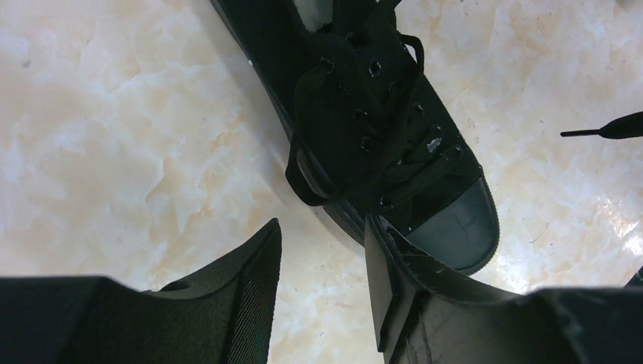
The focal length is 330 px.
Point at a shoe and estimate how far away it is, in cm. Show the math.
Pixel: (382, 161)
Endpoints: (288, 162), (434, 91)
Span in pixels = sqrt((434 - 288)^2 + (162 - 91)^2) = 162 px
Actual span: about 9.0 cm
Depth = focal length * actual span / span in pixels = 330 * 9.0 / 162 = 18.3 cm
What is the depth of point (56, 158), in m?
0.180
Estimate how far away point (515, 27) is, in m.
0.230
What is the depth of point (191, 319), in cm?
5.2
